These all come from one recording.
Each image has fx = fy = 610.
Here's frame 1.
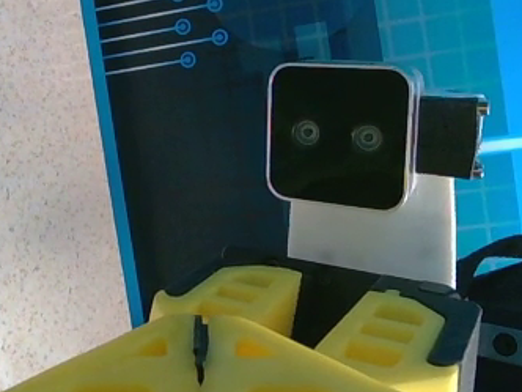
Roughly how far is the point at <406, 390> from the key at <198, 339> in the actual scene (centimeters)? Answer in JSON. {"answer_cm": 4.8}
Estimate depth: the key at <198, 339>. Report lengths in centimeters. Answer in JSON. {"answer_cm": 8.3}
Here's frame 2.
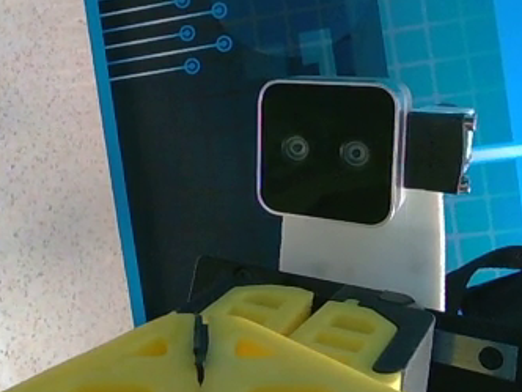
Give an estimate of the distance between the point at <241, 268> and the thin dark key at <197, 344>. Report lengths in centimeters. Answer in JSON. {"answer_cm": 11.0}
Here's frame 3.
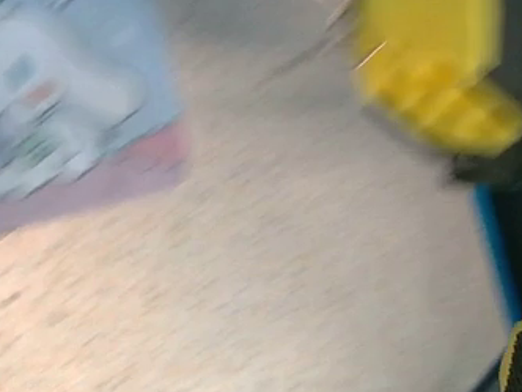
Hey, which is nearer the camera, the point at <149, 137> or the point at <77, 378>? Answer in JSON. {"answer": "point at <149, 137>"}
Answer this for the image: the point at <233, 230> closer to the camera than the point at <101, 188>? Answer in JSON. {"answer": false}
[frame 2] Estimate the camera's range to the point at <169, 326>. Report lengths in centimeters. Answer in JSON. {"answer_cm": 8.6}
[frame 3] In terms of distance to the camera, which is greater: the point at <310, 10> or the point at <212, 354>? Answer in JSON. {"answer": "point at <310, 10>"}
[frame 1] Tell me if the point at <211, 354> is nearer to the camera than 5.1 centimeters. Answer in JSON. {"answer": false}
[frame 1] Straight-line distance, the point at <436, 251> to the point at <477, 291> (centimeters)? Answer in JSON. {"answer_cm": 7.6}
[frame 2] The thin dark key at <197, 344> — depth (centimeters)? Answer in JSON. {"answer_cm": 8.2}
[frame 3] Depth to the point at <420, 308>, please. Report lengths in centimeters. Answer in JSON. {"answer_cm": 53.1}
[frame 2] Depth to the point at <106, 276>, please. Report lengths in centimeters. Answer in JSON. {"answer_cm": 58.7}
